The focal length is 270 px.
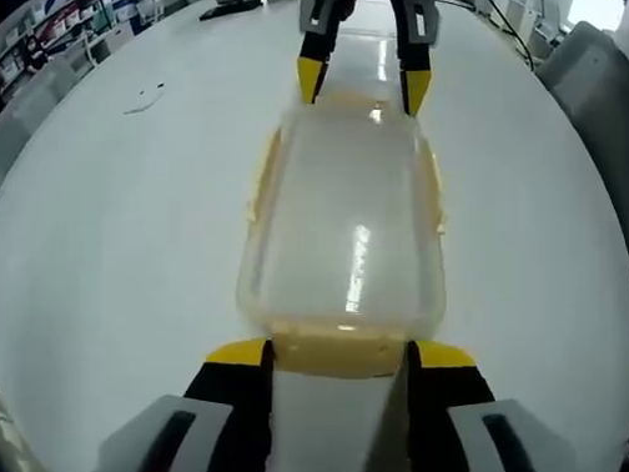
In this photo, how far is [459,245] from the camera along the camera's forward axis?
14.4 centimetres

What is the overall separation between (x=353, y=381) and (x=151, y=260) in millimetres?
147

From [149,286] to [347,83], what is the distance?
0.25 metres

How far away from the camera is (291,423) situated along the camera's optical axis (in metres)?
0.11

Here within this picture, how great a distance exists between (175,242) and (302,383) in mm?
119

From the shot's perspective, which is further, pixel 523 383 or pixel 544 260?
pixel 544 260

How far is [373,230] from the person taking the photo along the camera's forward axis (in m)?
0.15

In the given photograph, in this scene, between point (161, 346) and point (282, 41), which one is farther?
point (282, 41)

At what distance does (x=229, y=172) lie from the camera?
186 mm

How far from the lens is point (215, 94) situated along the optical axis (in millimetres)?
246

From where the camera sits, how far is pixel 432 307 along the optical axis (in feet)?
0.41

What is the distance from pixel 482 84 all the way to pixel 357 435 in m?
0.37

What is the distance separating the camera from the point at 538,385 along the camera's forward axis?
0.312ft

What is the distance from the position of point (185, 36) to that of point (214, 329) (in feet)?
1.99

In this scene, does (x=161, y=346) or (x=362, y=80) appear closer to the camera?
(x=161, y=346)

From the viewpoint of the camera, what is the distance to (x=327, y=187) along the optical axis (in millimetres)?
165

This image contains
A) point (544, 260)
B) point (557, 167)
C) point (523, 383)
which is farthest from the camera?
point (557, 167)

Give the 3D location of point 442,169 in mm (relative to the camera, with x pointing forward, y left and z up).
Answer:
(173, -93, 49)

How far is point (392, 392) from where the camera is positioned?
0.364 ft

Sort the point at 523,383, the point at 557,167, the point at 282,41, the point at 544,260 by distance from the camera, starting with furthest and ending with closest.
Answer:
the point at 282,41
the point at 557,167
the point at 544,260
the point at 523,383

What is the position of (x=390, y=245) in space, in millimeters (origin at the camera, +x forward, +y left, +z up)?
(143, -42, -5)

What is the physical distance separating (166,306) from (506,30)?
5.61 meters

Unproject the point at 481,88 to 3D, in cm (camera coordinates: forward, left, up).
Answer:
(23.1, -19.5, 17.6)
